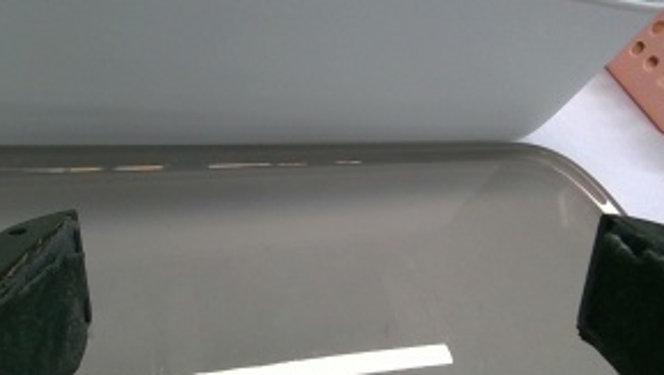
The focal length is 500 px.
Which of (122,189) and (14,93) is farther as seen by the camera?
(122,189)

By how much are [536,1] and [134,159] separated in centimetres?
13.9

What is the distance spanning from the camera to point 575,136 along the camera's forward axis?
0.29 m

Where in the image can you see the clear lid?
(279, 279)

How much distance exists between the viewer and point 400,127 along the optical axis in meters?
0.20

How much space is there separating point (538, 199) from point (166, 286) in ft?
0.55

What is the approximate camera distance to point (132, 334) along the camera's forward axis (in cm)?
12.1

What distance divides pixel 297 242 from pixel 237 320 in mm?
35

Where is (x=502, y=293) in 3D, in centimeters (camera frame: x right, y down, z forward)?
(6.0, 3.8, 18.3)

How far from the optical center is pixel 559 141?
0.915ft

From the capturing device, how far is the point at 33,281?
0.219 feet

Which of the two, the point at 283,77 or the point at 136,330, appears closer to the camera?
the point at 136,330

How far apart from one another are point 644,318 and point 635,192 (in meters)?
0.22

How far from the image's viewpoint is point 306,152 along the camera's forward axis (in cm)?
18.9

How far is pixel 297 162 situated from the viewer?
0.18 metres

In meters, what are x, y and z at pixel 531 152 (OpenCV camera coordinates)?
(0.095, -0.016, 0.252)

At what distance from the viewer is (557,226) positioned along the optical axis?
22.1 centimetres

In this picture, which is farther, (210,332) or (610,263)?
(210,332)
